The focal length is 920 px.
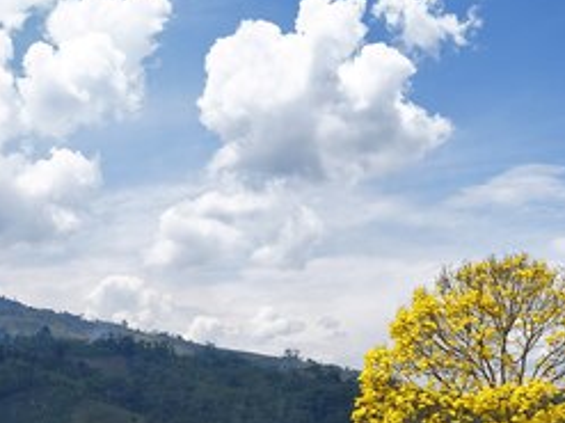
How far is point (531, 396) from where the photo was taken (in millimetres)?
22760

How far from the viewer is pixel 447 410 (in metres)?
23.9

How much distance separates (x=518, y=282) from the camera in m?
25.8

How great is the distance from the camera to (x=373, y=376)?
82.3 ft

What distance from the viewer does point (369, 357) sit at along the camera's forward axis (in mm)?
25251

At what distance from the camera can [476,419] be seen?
24.1m

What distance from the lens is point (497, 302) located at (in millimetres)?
25671

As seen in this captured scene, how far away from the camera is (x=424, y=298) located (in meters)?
25.6

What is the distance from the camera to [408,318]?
25.4 m
